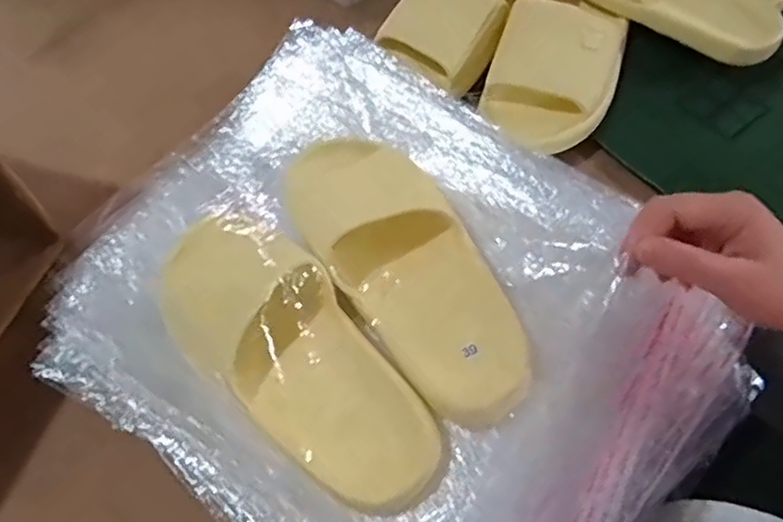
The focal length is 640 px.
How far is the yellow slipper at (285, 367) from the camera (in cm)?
42.0
